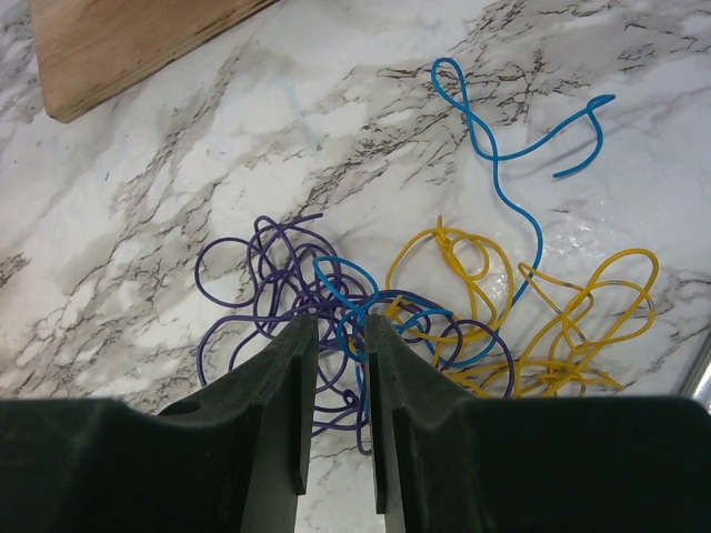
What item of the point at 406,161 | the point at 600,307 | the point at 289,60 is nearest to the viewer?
the point at 600,307

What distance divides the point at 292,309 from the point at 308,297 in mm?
11

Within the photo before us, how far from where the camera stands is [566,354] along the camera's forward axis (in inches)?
7.09

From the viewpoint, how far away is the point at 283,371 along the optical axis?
3.70 inches

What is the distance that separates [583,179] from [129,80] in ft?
0.874

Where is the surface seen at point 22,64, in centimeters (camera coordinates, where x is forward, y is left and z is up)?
(31.3, 24.4, 14.8)

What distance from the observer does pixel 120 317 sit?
0.255 m

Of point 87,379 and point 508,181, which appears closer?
point 508,181

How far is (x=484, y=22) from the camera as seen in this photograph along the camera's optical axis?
0.687 feet

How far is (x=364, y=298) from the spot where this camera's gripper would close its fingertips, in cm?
5.8

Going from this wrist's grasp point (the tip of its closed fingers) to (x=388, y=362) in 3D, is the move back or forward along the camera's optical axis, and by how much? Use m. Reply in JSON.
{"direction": "back", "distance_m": 0.050}

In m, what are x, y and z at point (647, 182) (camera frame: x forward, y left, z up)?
(0.179, -0.120, 0.036)

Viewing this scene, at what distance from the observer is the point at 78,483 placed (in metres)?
0.031

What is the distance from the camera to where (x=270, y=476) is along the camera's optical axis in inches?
2.99

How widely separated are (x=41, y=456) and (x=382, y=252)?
0.184 m

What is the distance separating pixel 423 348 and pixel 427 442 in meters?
0.157

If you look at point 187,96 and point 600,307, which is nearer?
point 600,307

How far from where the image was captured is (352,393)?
8.04 inches

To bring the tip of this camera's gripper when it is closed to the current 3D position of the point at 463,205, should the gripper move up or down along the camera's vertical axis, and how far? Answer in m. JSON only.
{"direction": "up", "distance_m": 0.049}

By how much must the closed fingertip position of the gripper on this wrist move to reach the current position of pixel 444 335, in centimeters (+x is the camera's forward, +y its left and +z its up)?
(4.6, -4.5, -1.0)

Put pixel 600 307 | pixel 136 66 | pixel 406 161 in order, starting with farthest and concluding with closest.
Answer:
pixel 136 66 > pixel 406 161 > pixel 600 307

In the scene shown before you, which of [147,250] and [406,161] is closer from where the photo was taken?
[406,161]

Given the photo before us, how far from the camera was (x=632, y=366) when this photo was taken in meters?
0.172

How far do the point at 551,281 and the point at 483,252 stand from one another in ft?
0.101

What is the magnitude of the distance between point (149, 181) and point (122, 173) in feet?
0.075

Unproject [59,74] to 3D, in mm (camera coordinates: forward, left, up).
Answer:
(281, 195, 126)

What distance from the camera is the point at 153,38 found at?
0.260m
